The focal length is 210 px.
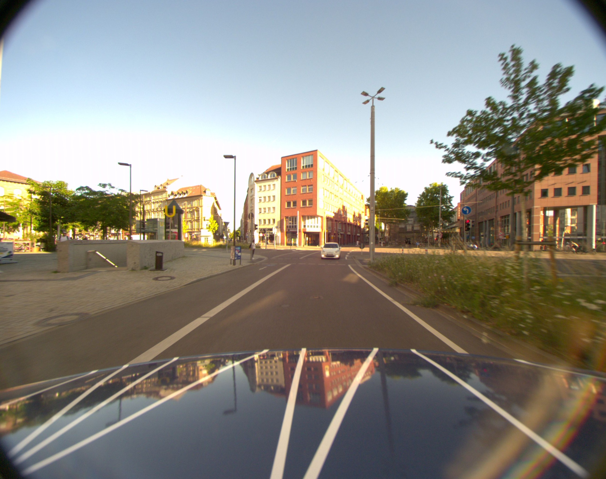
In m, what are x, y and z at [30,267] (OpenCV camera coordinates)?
(-13.80, 1.30, 10.72)

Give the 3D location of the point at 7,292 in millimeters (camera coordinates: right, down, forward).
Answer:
(-8964, 1508, 6423)

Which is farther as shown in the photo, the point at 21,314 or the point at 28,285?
the point at 28,285

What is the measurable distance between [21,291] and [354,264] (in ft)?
47.2

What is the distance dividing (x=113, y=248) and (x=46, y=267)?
2.81 m

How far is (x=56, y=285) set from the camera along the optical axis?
24.2 feet

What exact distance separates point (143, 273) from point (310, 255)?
14.7 m

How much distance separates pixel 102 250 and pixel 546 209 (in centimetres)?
5541

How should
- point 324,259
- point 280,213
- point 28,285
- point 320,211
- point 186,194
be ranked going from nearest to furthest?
point 28,285, point 324,259, point 320,211, point 280,213, point 186,194

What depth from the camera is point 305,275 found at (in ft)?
31.8

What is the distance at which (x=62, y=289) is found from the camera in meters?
6.92

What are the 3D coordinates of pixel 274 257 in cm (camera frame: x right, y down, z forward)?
(-304, 159, 2162)

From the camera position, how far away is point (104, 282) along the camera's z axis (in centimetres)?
798

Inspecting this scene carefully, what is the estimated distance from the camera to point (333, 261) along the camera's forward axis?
56.3 feet

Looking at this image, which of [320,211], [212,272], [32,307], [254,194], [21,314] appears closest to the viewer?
[21,314]

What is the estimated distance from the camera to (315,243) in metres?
58.6

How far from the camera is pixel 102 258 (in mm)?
11247

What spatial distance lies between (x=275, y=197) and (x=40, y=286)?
48.9 meters

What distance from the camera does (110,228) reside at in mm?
22809

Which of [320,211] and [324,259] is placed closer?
[324,259]

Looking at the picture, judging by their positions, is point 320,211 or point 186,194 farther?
point 186,194

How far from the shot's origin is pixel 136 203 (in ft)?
78.6

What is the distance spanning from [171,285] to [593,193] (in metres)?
51.6
